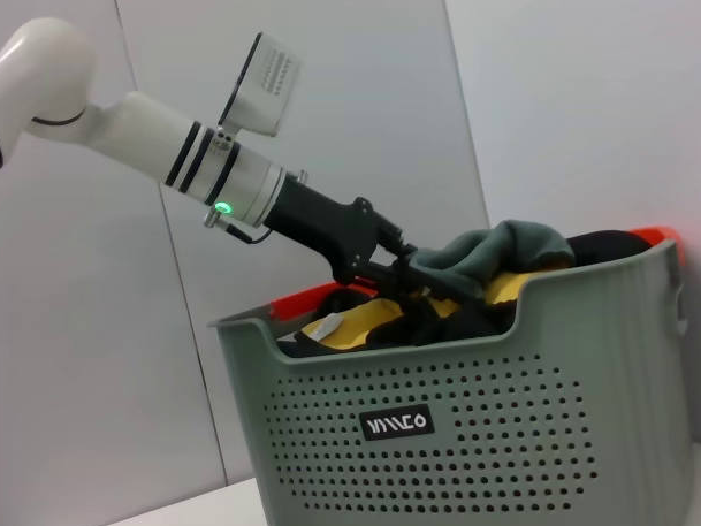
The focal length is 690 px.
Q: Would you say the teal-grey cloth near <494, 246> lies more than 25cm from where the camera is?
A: yes
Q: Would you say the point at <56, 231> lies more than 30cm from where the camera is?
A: yes
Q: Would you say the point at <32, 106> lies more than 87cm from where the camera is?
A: no
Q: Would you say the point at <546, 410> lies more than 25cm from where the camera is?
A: yes
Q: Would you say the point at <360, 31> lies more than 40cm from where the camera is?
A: yes
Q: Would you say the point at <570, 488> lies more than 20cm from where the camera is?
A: yes
